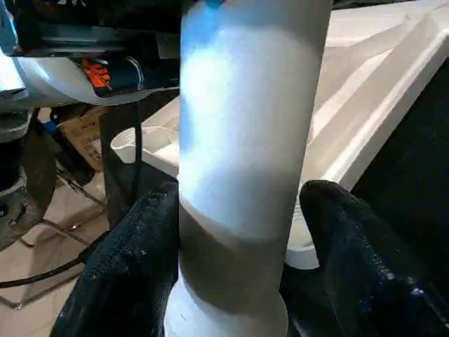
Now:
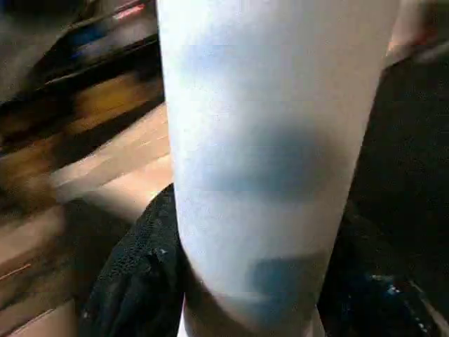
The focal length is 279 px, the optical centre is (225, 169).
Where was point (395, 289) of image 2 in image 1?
on the gripper
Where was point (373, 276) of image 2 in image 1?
on the gripper
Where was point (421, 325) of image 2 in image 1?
on the gripper
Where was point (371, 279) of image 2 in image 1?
on the gripper
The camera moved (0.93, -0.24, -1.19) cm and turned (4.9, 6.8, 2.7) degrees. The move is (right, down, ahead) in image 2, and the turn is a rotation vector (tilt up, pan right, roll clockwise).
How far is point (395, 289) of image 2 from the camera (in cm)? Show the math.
Same point in image 1: it moves with the camera, so can't triangulate
Estimated depth ≈ 6.0 cm
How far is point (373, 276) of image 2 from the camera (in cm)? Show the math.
Same point in image 1: it moves with the camera, so can't triangulate
Estimated depth ≈ 6.4 cm
